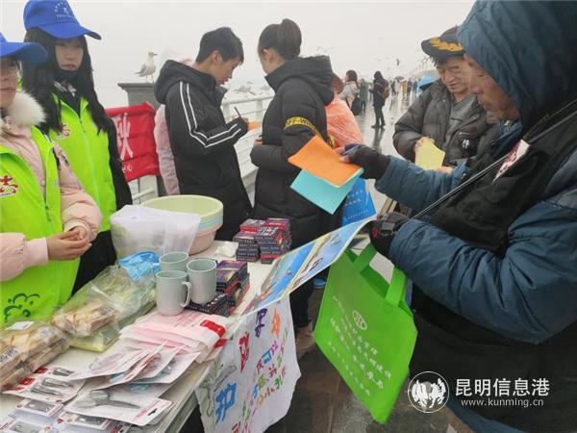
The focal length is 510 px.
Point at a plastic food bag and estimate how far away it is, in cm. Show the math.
Position in the image: (110, 302)
Edges: (71, 335), (158, 259)
Size in the image = √((158 − 71)² + (335 − 259)²) = 116 px
Physical size ≈ 30.4 cm
Distance = focal length × physical size / size in the image = 510 × 30.4 / 116 = 133.7 cm
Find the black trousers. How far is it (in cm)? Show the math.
Position in the image: (95, 260)
Edges: (73, 292), (111, 236)
Size in the image = √((111 − 73)² + (292 − 236)²) = 68 px
Physical size ≈ 24.9 cm
Distance = focal length × physical size / size in the image = 510 × 24.9 / 68 = 186.8 cm
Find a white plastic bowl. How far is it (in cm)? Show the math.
Position in the image: (194, 207)
Edges: (153, 198), (217, 229)
Size in the image = √((217 − 153)² + (229 − 198)²) = 71 px
Physical size ≈ 26.1 cm
Distance = focal length × physical size / size in the image = 510 × 26.1 / 71 = 187.5 cm
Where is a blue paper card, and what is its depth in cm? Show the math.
Position in the image: (323, 190)
Edges: (290, 186), (348, 192)
Size in the image = √((348 − 290)² + (192 − 186)²) = 58 px
Physical size ≈ 15.9 cm
Distance = focal length × physical size / size in the image = 510 × 15.9 / 58 = 139.8 cm
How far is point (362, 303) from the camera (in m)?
1.19
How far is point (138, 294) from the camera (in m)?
1.37
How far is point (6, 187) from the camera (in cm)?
132.6
